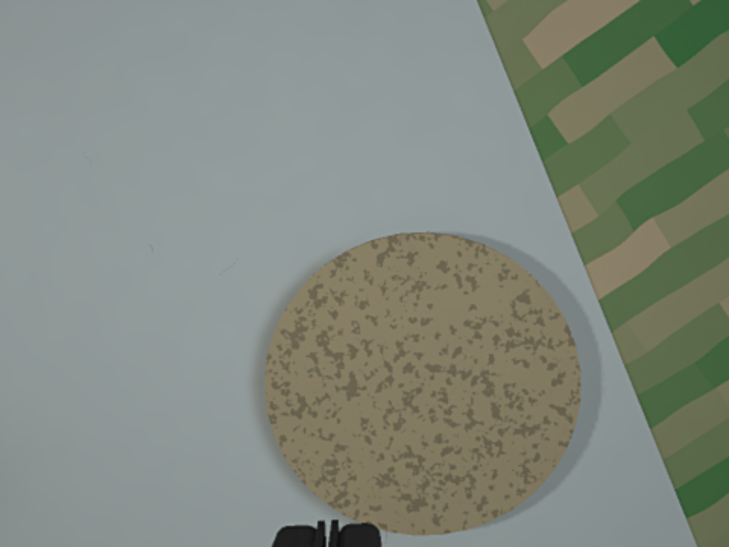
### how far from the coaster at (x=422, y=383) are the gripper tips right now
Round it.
11 centimetres

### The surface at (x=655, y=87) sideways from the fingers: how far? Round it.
right: 9 centimetres

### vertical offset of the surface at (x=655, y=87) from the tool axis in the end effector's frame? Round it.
up: 8 centimetres

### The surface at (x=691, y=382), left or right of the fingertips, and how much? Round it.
right: 11 centimetres

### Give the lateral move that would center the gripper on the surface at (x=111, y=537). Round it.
left: 9 centimetres

